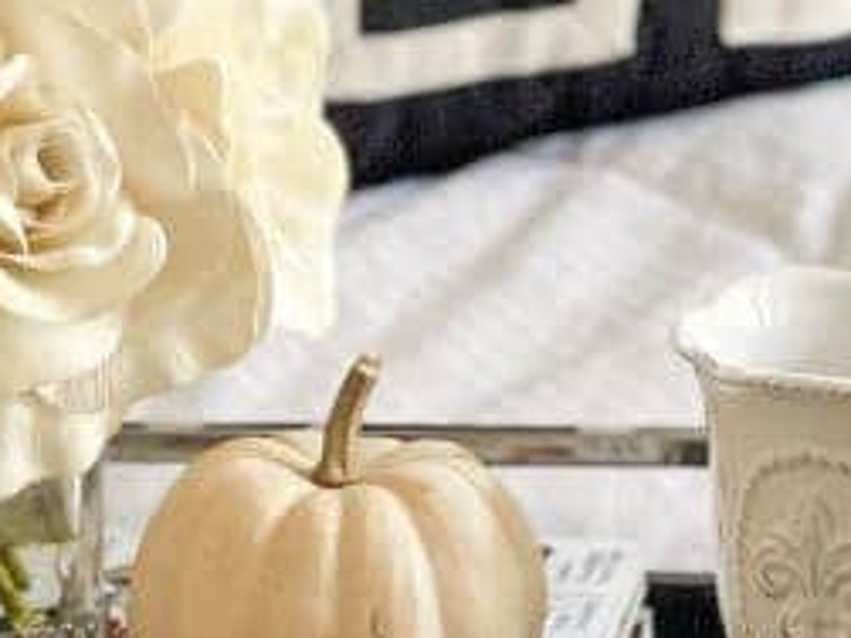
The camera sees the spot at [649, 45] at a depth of 1.81 metres.
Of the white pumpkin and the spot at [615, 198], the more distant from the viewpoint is the spot at [615, 198].
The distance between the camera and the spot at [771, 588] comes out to 1.26 metres.
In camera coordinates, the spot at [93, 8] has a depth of 1.25 metres.
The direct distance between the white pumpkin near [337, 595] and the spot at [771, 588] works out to 0.10 metres.
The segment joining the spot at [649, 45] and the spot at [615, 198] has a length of 0.07 metres.
